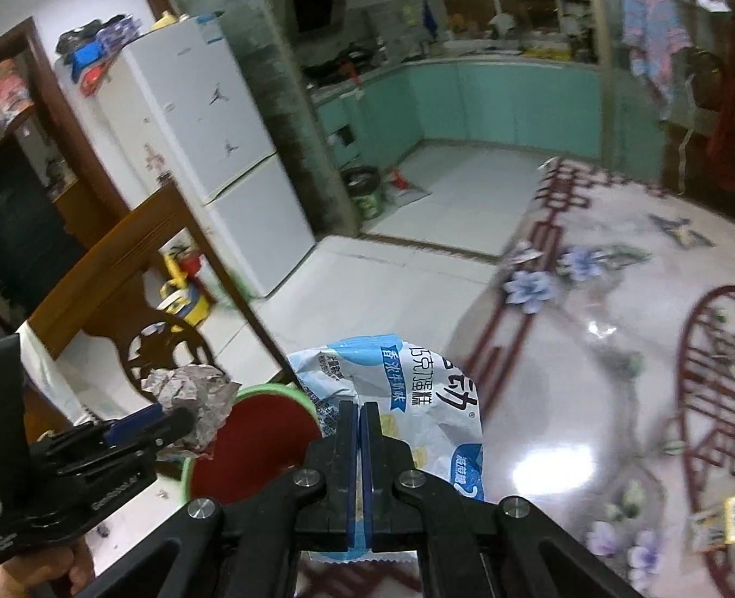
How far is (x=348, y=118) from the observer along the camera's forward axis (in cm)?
191.3

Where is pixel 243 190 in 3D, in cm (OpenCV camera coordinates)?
(-57.3, -51.5, 144.0)

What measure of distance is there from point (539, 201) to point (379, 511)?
531mm

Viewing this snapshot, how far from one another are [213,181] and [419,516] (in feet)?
5.01

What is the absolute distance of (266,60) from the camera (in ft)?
4.09

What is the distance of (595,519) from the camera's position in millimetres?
175

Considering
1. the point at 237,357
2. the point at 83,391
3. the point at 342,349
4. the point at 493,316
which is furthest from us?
the point at 237,357

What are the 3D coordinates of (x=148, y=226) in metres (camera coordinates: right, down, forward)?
(-0.353, -0.125, 0.454)

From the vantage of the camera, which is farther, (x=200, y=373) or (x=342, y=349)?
(x=200, y=373)

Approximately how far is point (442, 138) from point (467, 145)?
0.23 meters

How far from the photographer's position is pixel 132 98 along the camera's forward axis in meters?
0.96

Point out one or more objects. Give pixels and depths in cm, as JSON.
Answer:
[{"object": "white fridge", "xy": [222, 174], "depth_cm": 132.9}, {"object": "floral cloth", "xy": [597, 337], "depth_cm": 28.8}, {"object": "newspaper ball", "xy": [190, 392], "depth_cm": 21.2}, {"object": "bin", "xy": [255, 447], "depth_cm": 50.2}]

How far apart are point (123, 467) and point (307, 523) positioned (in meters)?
0.13

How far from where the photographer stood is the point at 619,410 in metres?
0.23

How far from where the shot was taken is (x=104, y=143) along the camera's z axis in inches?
47.43

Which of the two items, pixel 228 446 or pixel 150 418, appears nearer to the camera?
pixel 150 418

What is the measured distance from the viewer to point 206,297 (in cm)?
177.1

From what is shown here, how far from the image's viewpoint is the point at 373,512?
6.7cm
